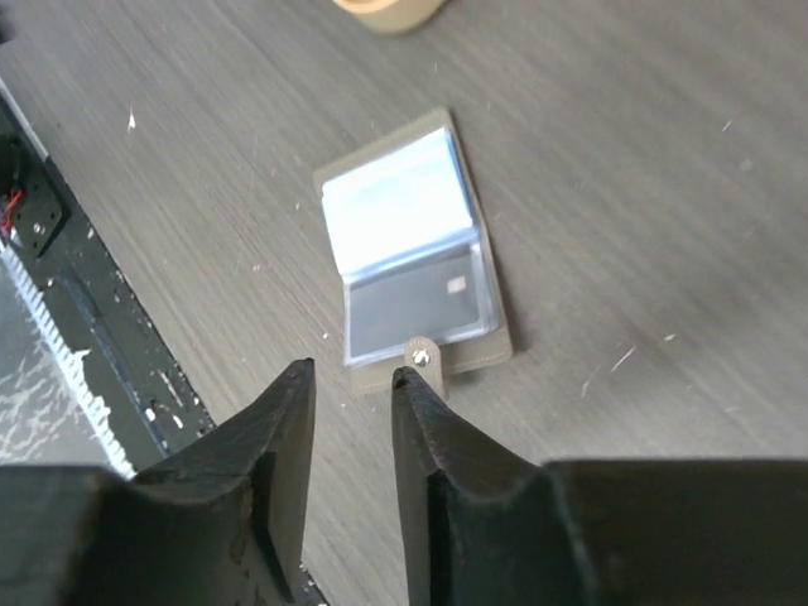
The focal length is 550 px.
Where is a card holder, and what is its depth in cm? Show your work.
Pixel: (407, 227)
Endpoints: (336, 265), (486, 233)
Span in the image = √((486 - 336)² + (265 - 233)²) = 153 px
Physical span ≈ 9.9 cm
Distance = focal length × physical span / span in the image = 550 × 9.9 / 153 = 35.6 cm
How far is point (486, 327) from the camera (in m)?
0.295
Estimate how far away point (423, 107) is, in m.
0.344
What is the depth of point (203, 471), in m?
0.076
